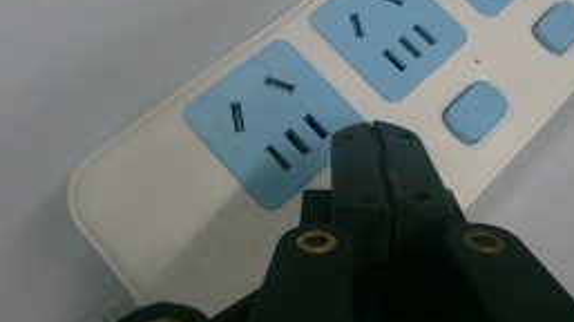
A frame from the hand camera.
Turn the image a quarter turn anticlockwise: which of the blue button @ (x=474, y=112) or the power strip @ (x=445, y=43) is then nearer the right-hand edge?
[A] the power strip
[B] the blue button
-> B
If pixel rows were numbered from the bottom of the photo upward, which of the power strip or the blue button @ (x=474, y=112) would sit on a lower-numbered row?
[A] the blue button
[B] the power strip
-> A
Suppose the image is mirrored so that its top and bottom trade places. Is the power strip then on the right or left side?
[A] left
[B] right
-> B
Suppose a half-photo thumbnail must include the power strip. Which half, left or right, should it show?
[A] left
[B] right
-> B
